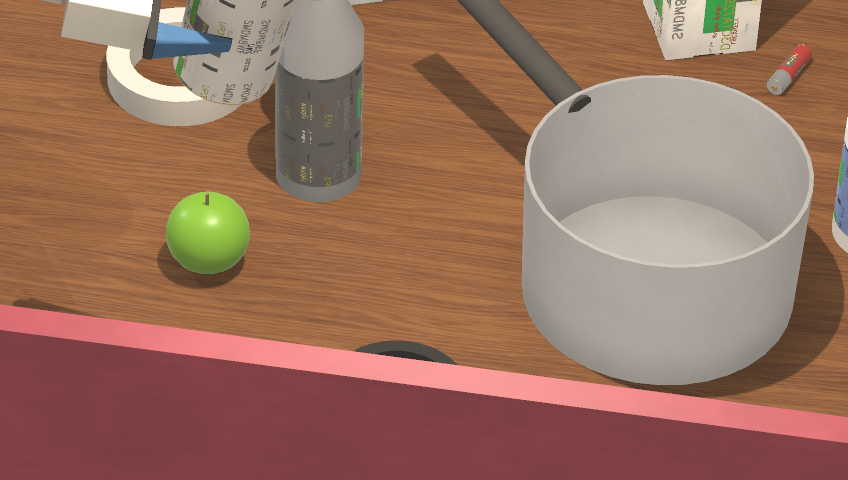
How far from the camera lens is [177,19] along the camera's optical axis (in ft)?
8.86

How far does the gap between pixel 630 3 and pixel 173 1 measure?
1.167 feet

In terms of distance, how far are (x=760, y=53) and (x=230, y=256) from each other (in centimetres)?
48.0

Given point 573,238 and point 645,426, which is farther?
point 573,238

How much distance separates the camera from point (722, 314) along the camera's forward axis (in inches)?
95.29

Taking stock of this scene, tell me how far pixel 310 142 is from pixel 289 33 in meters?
0.09

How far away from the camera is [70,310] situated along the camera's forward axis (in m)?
2.50

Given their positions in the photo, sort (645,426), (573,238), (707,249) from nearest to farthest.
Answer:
(645,426) → (573,238) → (707,249)

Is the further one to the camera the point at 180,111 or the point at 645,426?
the point at 180,111

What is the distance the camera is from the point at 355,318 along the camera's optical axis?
250.0 cm

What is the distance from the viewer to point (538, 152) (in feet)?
8.18

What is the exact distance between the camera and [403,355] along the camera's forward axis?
94.96 inches

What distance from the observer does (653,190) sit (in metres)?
2.59

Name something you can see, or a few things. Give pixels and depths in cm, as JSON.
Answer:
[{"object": "pot", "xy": [656, 205], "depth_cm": 259.0}]

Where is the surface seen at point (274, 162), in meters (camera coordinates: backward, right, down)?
(-2.619, -0.110, -0.057)

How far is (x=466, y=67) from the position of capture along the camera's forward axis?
2705 millimetres

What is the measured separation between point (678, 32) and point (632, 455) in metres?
0.78

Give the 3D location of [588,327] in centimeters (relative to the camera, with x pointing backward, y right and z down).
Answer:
(-244.3, 11.3, 6.0)
